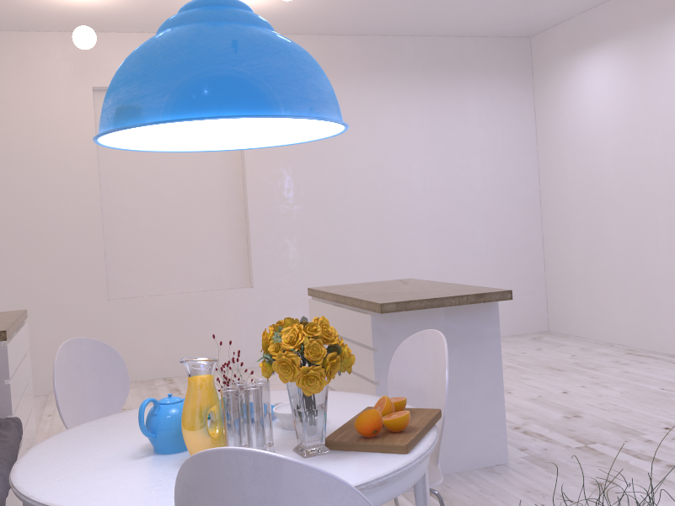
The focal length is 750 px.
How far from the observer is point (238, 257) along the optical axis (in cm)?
666

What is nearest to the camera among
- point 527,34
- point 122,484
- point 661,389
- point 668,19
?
point 122,484

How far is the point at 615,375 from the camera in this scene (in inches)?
210

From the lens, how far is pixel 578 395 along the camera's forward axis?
484 centimetres

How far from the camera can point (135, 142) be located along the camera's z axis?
1.81 metres

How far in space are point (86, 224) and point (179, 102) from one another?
198 inches

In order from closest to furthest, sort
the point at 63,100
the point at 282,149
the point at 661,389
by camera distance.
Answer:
the point at 661,389
the point at 63,100
the point at 282,149

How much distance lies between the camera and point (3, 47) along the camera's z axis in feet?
19.4

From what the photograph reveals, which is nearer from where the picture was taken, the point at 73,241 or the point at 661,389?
the point at 661,389

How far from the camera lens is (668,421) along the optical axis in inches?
163

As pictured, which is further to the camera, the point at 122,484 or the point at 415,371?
the point at 415,371

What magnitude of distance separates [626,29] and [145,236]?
14.3 feet

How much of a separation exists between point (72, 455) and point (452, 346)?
6.46 feet

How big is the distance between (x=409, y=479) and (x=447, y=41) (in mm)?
5967

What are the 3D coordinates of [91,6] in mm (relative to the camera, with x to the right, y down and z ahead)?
(-1814, -1821, 5456)

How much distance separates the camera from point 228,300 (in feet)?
21.3

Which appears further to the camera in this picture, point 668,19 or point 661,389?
point 668,19

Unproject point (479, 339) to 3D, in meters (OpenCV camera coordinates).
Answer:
(0.68, 0.41, 3.56)

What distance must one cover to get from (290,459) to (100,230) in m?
5.35

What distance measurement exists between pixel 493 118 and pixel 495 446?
4381 mm

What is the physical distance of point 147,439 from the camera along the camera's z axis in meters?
2.11

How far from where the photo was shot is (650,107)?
591 centimetres

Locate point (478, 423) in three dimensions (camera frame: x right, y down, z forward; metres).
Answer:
(0.67, 0.81, 3.56)
